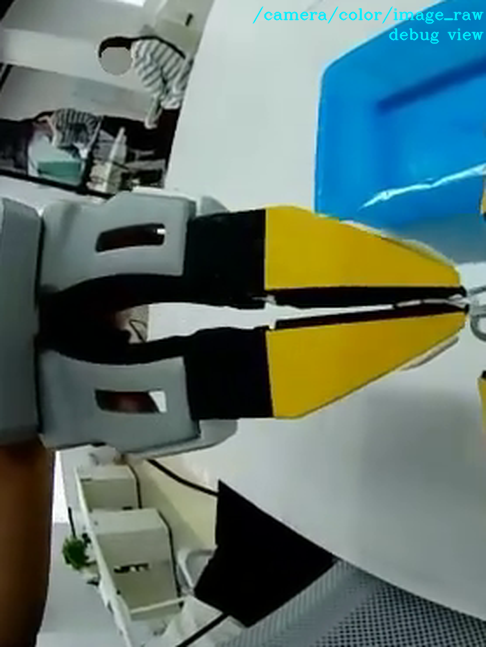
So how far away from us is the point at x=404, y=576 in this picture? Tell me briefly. The depth is 18.8 cm.
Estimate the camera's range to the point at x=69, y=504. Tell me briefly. About 367.2 cm from the camera.
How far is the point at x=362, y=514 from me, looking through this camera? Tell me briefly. About 22.6 cm.
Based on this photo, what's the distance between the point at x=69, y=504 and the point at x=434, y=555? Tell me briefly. Straight line: 461.2 cm.
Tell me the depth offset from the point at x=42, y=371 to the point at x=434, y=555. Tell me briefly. The point at x=434, y=555 is farther by 6.5 cm.
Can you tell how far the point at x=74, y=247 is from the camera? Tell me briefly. It's about 10.8 cm away.
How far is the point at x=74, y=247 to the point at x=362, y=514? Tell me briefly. About 23.8 cm.
